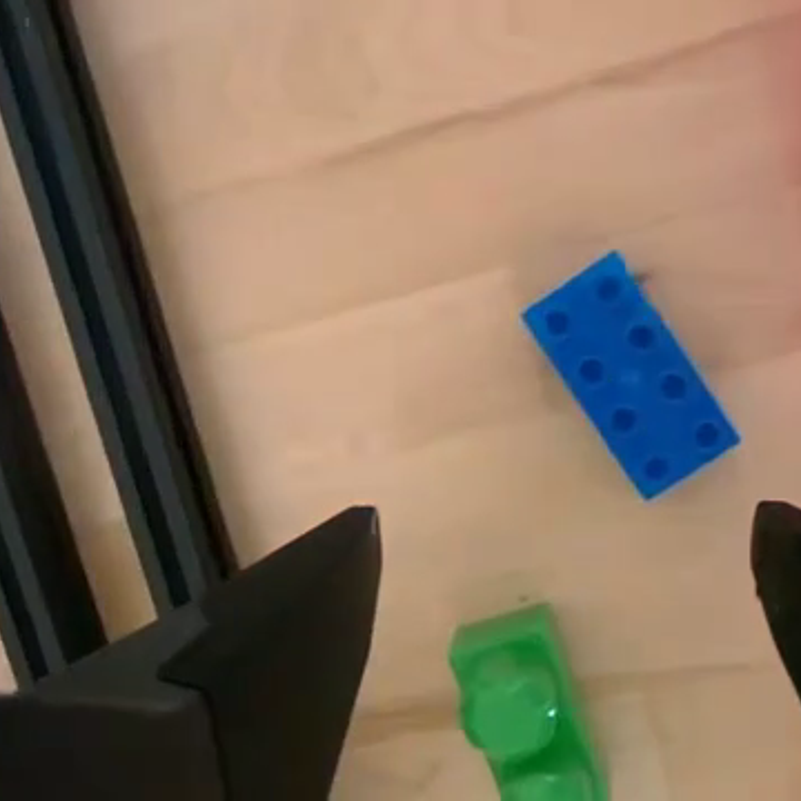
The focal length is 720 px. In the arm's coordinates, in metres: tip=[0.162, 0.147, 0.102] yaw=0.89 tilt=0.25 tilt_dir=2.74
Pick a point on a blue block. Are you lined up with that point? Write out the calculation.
Blue block: pixel (606, 341)
Going straight down, the gripper lands at: (567, 431)
Gap right in the picture ≈ 0.010 m
Gap up in the picture ≈ 0.027 m
Picture right, in the arm's axes = (cos(yaw), sin(yaw)) = (cos(0.89), sin(0.89)) = (0.629, 0.777)
Picture up, in the arm's axes = (-sin(yaw), cos(yaw)) = (-0.777, 0.629)
Move = gap right × picture right + gap up × picture up = 0.010 × (0.629, 0.777) + 0.027 × (-0.777, 0.629) = (-0.015, 0.025) m
Goal = tip + move = (0.162, 0.147) + (-0.015, 0.025) = (0.147, 0.172) m
Length of the move = √((-0.015)² + 0.025²) = 0.029 m
Lined up (within 0.02 m)? 0.029 ≥ 0.02, so no
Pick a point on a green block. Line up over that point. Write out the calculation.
Green block: pixel (523, 715)
Going straight down, the gripper lands at: (567, 431)
Gap right in the picture ≈ -0.012 m
Gap up in the picture ≈ -0.074 m
Picture right, in the arm's axes = (cos(yaw), sin(yaw)) = (cos(0.89), sin(0.89)) = (0.629, 0.777)
Picture up, in the arm's axes = (-sin(yaw), cos(yaw)) = (-0.777, 0.629)
Move = gap right × picture right + gap up × picture up = -0.012 × (0.629, 0.777) + (-0.074) × (-0.777, 0.629) = (0.050, -0.056) m
Goal = tip + move = (0.162, 0.147) + (0.050, -0.056) = (0.212, 0.091) m
Length of the move = √(0.050² + (-0.056)²) = 0.075 m
Lined up before moving (within 0.02 m)? 0.075 ≥ 0.02, so no
